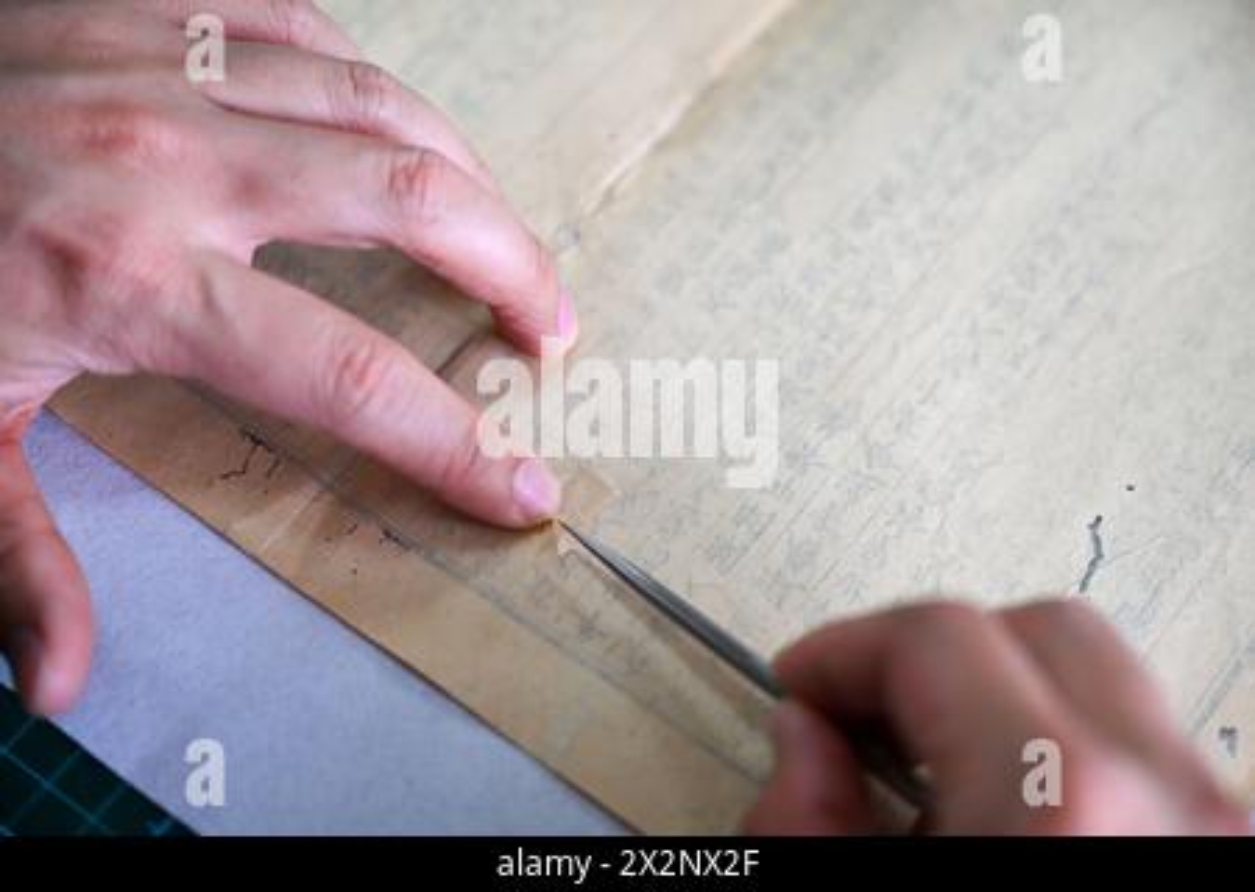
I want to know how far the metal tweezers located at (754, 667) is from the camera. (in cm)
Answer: approx. 35.0 cm
